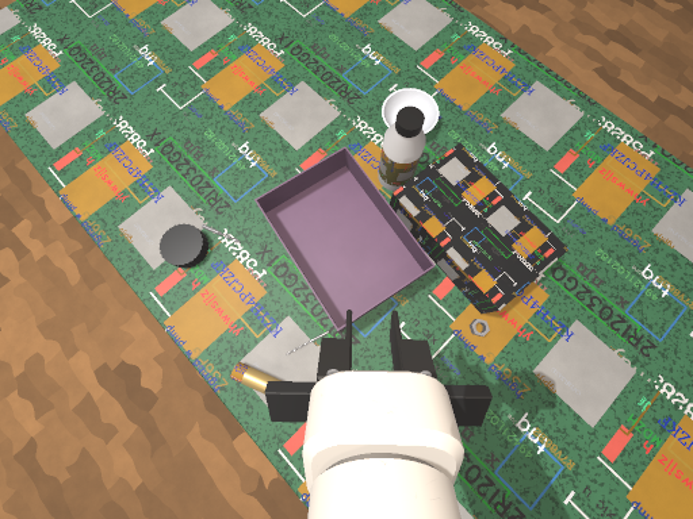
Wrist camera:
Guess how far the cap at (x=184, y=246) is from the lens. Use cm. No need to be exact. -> I'd say 41 cm.
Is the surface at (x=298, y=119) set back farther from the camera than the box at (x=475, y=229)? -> Yes
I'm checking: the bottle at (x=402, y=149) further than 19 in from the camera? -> No
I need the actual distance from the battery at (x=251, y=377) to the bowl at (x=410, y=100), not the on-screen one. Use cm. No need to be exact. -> 44 cm or so.
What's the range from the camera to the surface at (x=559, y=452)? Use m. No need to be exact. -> 0.36 m from the camera.
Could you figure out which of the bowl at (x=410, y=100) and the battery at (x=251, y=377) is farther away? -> I'd go with the bowl.
